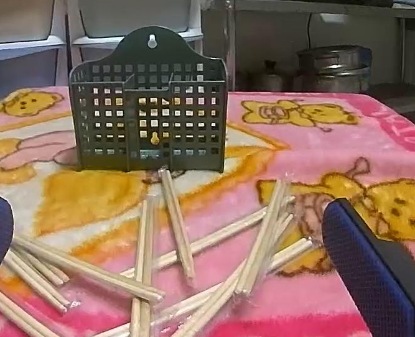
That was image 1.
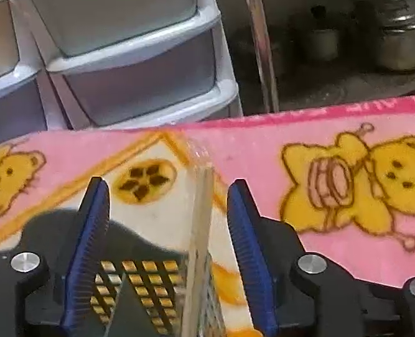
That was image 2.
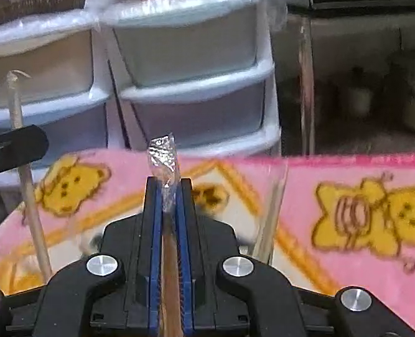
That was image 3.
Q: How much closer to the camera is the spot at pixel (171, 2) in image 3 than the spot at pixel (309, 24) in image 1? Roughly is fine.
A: 77 cm
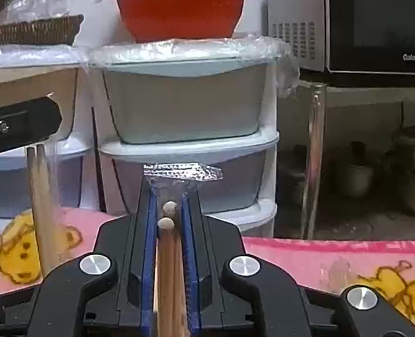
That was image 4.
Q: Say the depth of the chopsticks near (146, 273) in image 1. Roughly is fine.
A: 26 cm
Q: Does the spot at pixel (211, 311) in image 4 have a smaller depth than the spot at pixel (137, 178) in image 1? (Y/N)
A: Y
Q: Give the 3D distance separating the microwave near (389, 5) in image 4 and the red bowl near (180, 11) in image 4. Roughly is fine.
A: 41 cm
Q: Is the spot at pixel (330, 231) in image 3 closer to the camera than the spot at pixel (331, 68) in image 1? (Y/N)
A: Y
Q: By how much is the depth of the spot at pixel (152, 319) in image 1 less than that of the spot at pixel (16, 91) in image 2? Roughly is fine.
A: 45 cm
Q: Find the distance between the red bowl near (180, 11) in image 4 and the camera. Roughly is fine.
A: 65 cm
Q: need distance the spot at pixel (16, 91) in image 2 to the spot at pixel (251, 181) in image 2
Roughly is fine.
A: 50 cm
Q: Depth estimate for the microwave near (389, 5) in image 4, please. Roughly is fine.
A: 64 cm
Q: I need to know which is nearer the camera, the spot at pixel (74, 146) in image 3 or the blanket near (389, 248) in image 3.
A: The blanket near (389, 248) in image 3
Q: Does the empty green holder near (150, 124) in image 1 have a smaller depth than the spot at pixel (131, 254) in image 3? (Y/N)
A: N
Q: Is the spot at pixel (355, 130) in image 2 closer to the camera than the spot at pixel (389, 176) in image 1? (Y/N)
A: N
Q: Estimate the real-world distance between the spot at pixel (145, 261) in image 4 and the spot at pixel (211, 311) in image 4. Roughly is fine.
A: 2 cm
